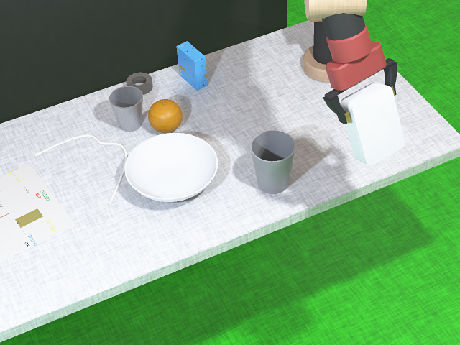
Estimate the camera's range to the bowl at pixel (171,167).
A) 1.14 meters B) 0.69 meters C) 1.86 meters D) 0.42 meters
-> C
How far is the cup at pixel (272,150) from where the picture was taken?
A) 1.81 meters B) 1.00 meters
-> A
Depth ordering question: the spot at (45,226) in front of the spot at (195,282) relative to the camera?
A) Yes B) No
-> A
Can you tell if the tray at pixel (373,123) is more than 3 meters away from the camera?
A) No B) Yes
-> A
